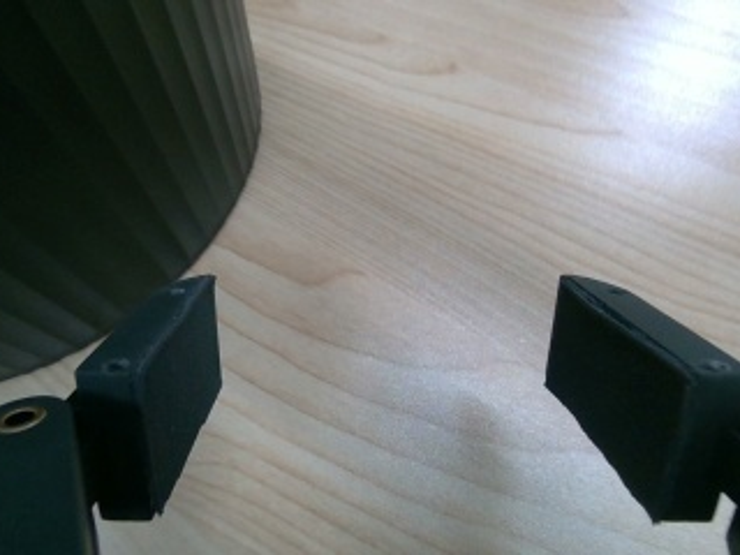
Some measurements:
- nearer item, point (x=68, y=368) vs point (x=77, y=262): point (x=77, y=262)
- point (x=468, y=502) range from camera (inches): 5.2
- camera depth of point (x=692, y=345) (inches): 2.9
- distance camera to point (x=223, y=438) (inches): 5.5
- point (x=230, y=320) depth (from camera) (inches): 6.1
